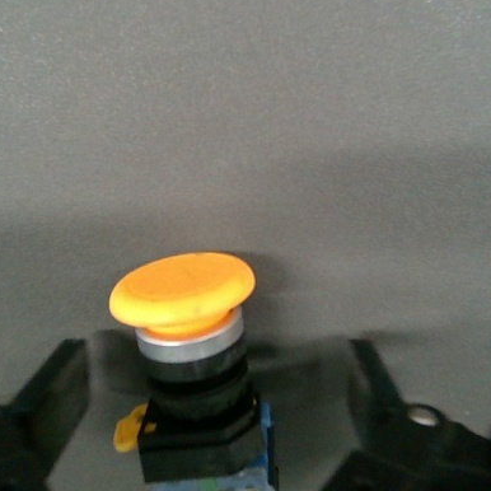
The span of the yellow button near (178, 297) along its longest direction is 4.0 cm.
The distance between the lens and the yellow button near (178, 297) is 13.0 cm.
